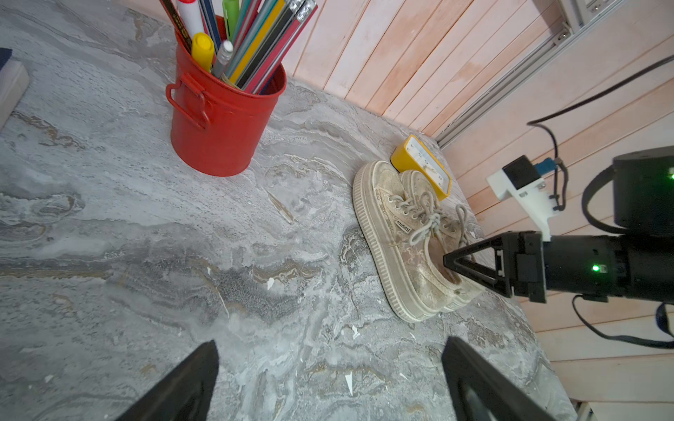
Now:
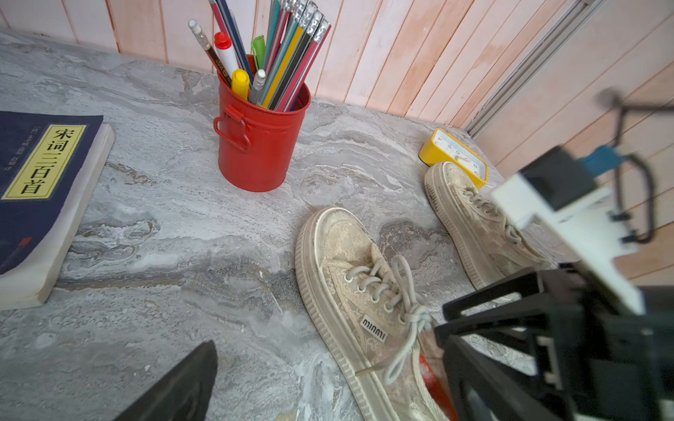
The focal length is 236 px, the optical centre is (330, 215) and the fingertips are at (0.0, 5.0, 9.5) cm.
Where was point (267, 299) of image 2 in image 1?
[213, 299]
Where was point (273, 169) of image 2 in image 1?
[235, 154]
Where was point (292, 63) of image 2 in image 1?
[268, 39]
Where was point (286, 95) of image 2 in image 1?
[258, 75]
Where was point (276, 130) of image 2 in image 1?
[242, 112]
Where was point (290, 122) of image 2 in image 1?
[259, 106]
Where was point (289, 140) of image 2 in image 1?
[256, 125]
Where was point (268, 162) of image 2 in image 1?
[230, 145]
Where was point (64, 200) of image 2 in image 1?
out of view
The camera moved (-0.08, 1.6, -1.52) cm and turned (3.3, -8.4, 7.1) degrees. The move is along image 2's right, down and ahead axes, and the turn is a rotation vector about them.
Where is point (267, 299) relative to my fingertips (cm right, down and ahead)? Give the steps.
In image 1: (213, 299)
Lens distortion: small
Without the rotation = (213, 299) rotated by (-3.3, 8.4, -7.1) degrees = (263, 321)
Disparity in y = 321 − 299 = 22 px
Pixels from centre = 321 − 215 = 106 px
Depth = (focal length × move down − pixels from centre × move ahead) ÷ disparity = (236 × 1.6 − 106 × (-1.52)) ÷ 22 = (377.6 − (-161.12)) ÷ 22 = 538.72 ÷ 22 = 24.5 cm
Right of the camera ≈ -6.5 cm
Down from the camera ≈ 8.1 cm
From the fingertips = (right, down, depth) − fingertips = (-6.5, 8.1, 24.5) − (0.0, 5.0, 9.5) = (-6.5, 3.1, 15.0) cm
Would closing now pinch that exact spot? no
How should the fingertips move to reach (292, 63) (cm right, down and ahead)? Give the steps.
In image 1: (268, 39)
Lens distortion: small
Without the rotation = (268, 39) rotated by (-3.3, 8.4, -7.1) degrees = (287, 71)
Disparity in y = 71 − 63 = 8 px, too small to triangulate
Depth by eye ≈ 23.2 cm
Right of the camera ≈ -3.8 cm
Down from the camera ≈ -14.0 cm
From the fingertips = (right, down, depth) − fingertips = (-3.8, -14.0, 23.2) − (0.0, 5.0, 9.5) = (-3.8, -19.0, 13.7) cm
Would closing now pinch that exact spot? no
